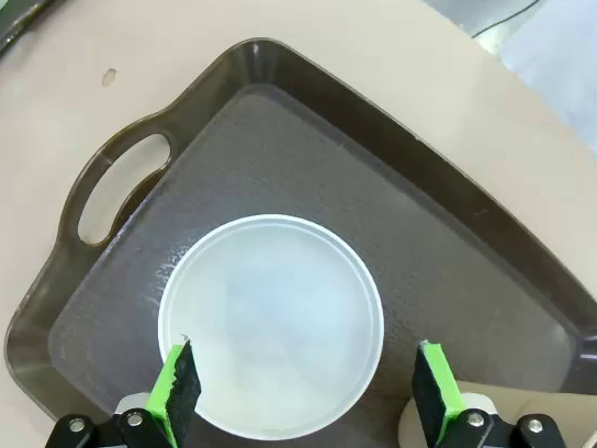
Prompt: Compared with point column 232, row 215, is point column 419, row 43 farther from the camera? Write 1 for yes and 0 for no.
Response: 1

Prompt: Looking from the camera, how much further away is point column 429, row 327 than point column 204, row 286? Give it in cm. Just the number.
Response: 4.4

Prompt: I'm checking: point column 8, row 245 further than 40 cm from the camera? Write 1 for yes and 0 for no.
Response: 0

Prompt: Distance of point column 539, row 312 from the lens? Give it in cm. Just the number.
Response: 26.8

Prompt: How far from the camera would you say point column 199, row 203 is? Give it in cm. Just the number.
Response: 25.1

